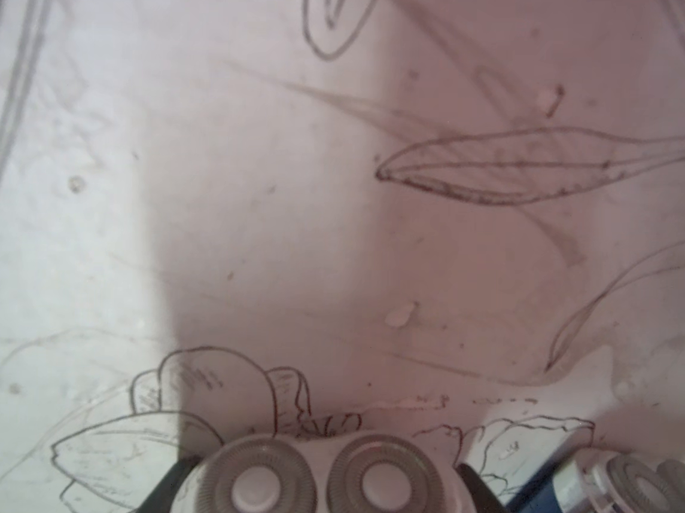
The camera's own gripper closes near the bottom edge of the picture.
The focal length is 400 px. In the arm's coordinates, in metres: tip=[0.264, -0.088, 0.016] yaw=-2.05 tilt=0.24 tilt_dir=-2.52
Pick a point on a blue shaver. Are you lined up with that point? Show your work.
Blue shaver: pixel (316, 502)
Where the gripper would land: (316, 449)
Offset right in the picture ≈ -0.005 m
Offset up in the picture ≈ 0.025 m (measured parallel to the ground, though from here the point appears below the landing spot)
Picture right, in the arm's axes = (cos(yaw), sin(yaw)) = (cos(-2.05), sin(-2.05)) = (-0.461, -0.887)
Picture up, in the arm's axes = (-sin(yaw), cos(yaw)) = (0.887, -0.461)
Move = offset right × picture right + offset up × picture up = -0.005 × (-0.461, -0.887) + 0.025 × (0.887, -0.461) = (0.024, -0.007) m
Target = tip + move = (0.264, -0.088) + (0.024, -0.007) = (0.288, -0.095) m
Distance to move = √(0.024² + (-0.007)²) = 0.025 m
Lined up (within 0.02 m)? 0.025 ≥ 0.02, so no
